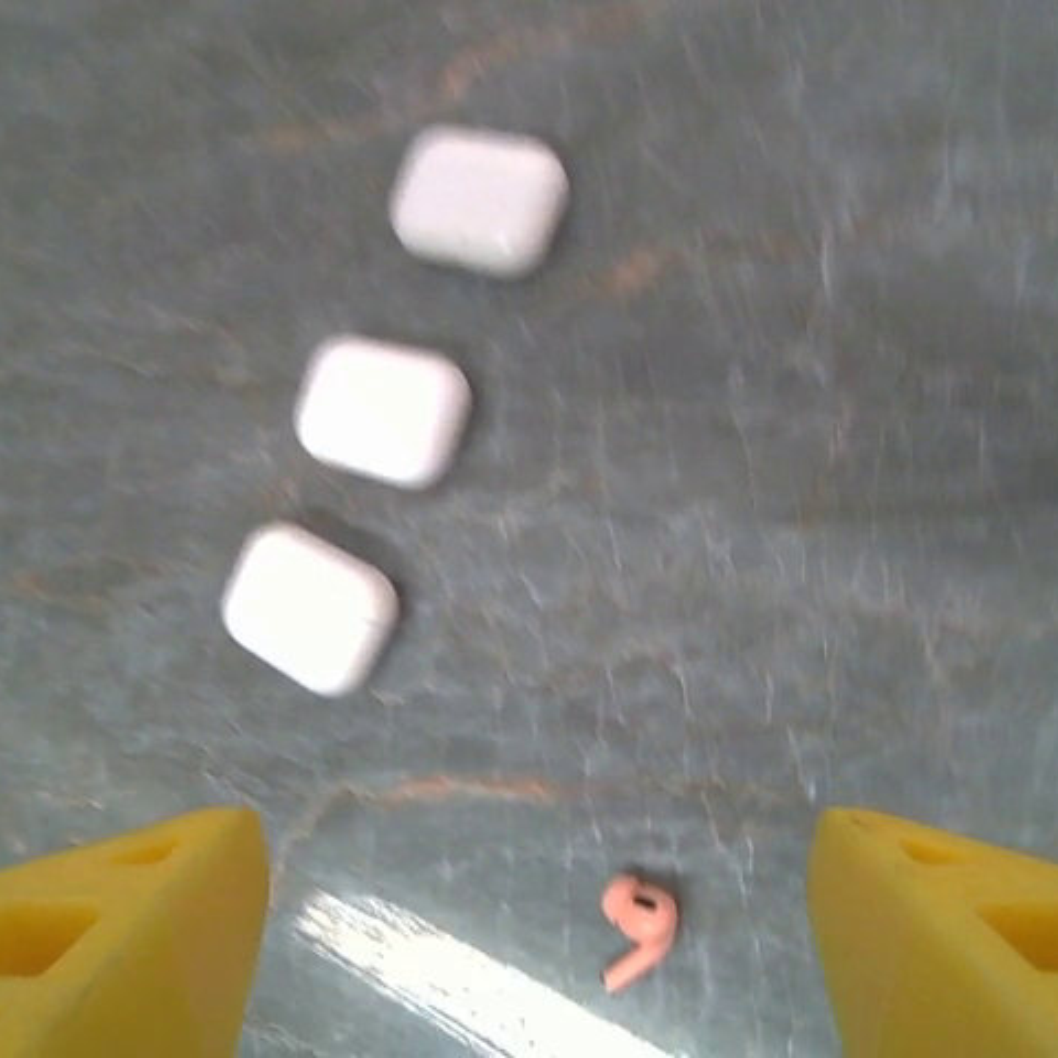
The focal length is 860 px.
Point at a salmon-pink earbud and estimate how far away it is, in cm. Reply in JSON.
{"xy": [640, 909], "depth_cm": 23.5}
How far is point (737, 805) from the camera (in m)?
0.240
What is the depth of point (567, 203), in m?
0.297
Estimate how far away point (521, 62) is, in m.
0.316
